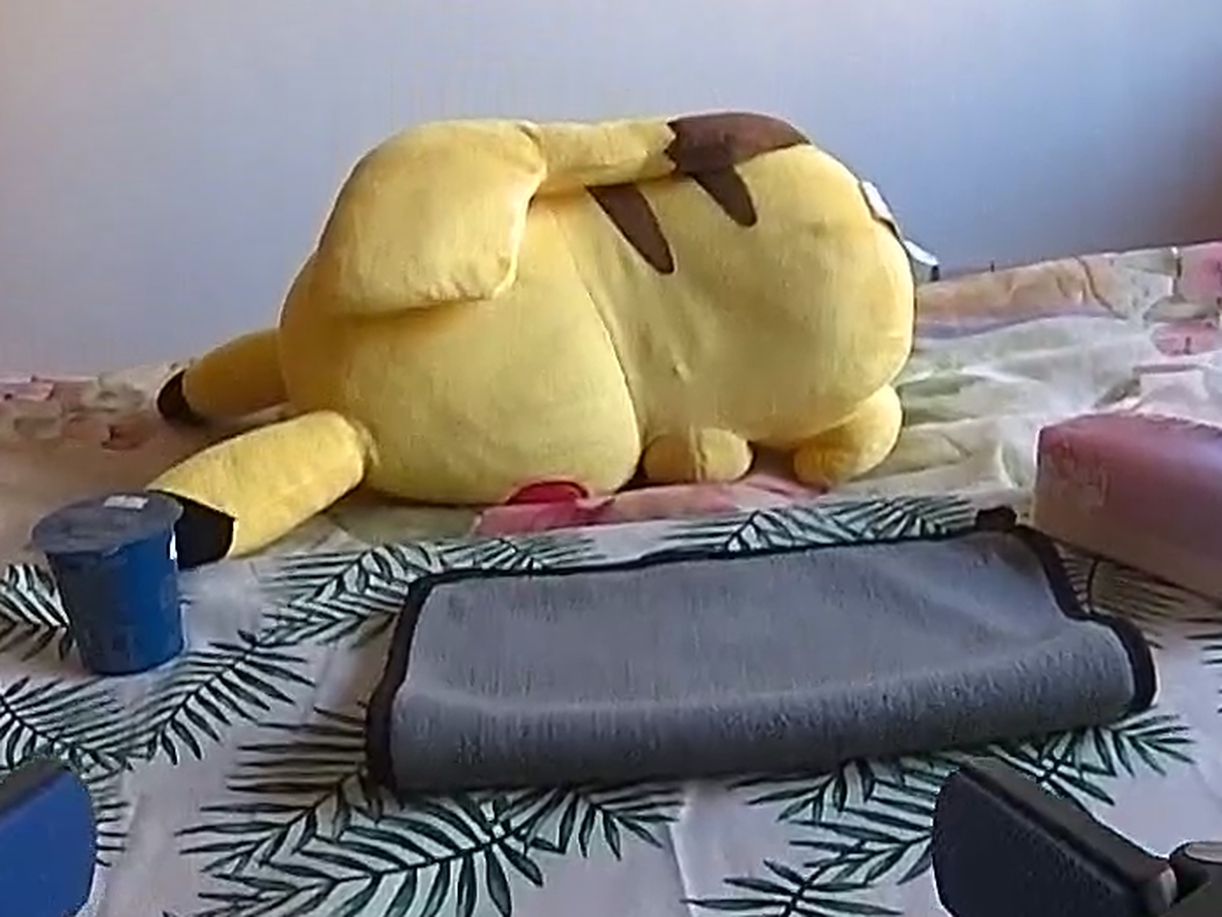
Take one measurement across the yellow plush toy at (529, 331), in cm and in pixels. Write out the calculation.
True size ≈ 20.9 cm
Endpoints: (505, 122), (547, 481)
Size in the image = √((547 − 505)² + (481 − 122)²) = 361 px
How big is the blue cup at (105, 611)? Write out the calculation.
True size ≈ 7.8 cm
Endpoints: (104, 497), (107, 674)
Size in the image = √((107 − 104)² + (674 − 497)²) = 177 px
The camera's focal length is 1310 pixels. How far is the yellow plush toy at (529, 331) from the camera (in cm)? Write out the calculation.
Depth = focal length × true size ÷ size in the image = 1310 × 20.9 ÷ 361 = 75.8 cm
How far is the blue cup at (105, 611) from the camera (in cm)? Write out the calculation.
Depth = focal length × true size ÷ size in the image = 1310 × 7.8 ÷ 177 = 57.7 cm
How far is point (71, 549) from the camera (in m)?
0.53
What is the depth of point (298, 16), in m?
1.63
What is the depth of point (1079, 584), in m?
0.56
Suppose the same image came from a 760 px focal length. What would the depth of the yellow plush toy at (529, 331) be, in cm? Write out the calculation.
Depth = focal length × true size ÷ size in the image = 760 × 20.9 ÷ 361 = 44.0 cm
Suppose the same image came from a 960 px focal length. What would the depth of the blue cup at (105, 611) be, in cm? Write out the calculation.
Depth = focal length × true size ÷ size in the image = 960 × 7.8 ÷ 177 = 42.3 cm
